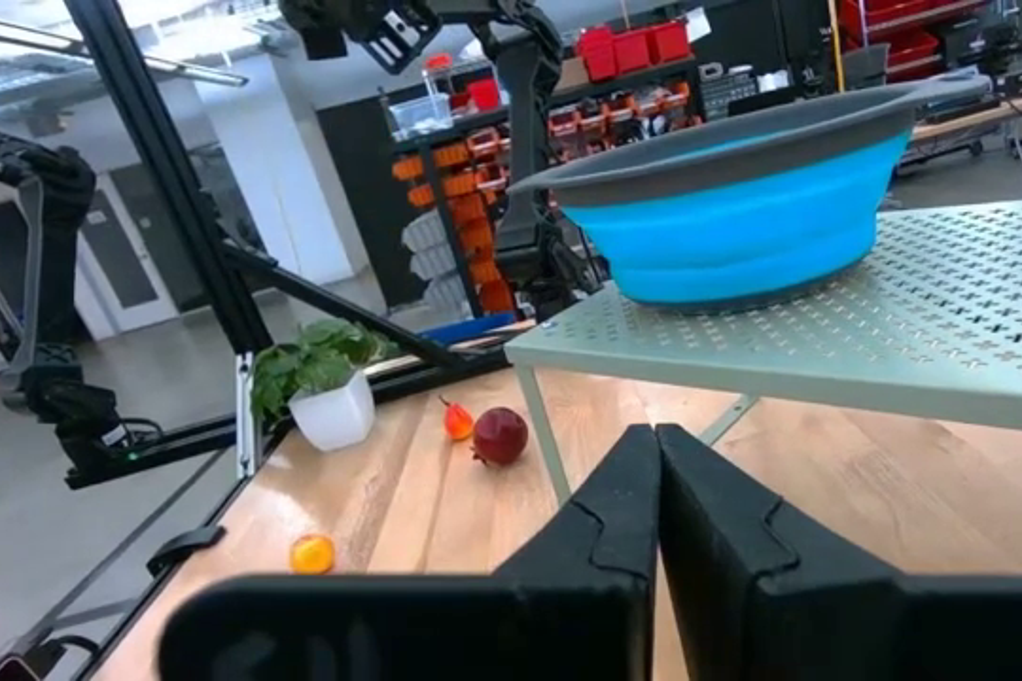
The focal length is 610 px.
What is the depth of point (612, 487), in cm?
7.8
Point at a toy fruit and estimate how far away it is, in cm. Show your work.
Location: (502, 432)
Edges: (500, 407), (500, 464)
Size in the image = 464 - 407 = 57 px
True size ~ 4.9 cm
Distance from the camera = focal length * true size / size in the image = 610 * 4.9 / 57 = 52.4 cm
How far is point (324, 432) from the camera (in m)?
0.65
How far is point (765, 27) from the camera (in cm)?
461.3
